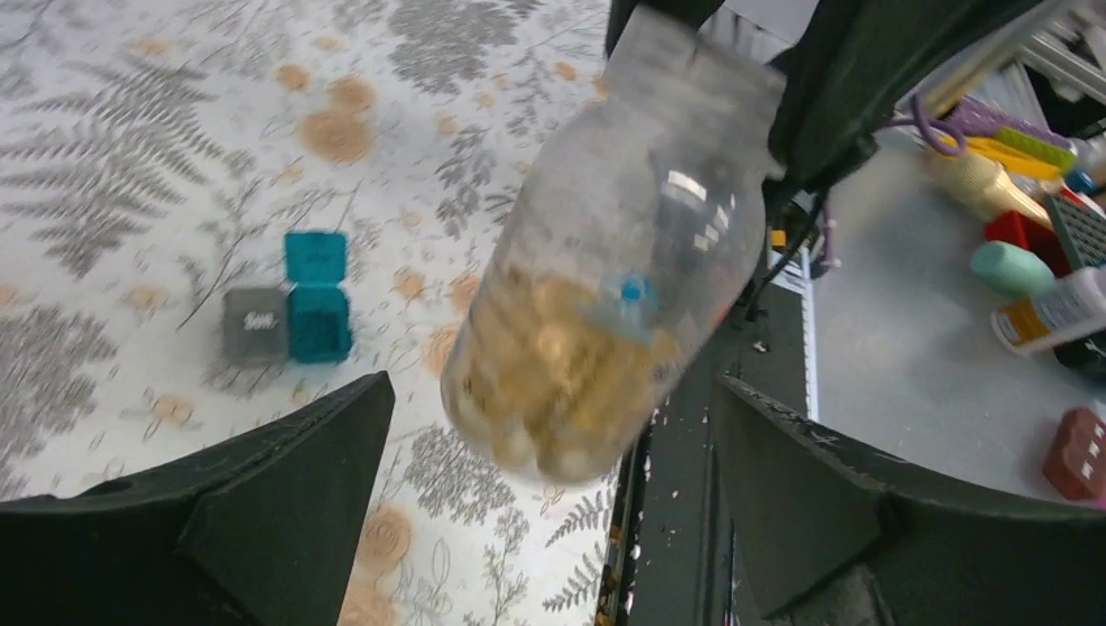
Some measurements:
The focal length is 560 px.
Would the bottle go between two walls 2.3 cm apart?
nope
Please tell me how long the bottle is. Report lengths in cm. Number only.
9.1
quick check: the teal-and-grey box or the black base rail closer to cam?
teal-and-grey box
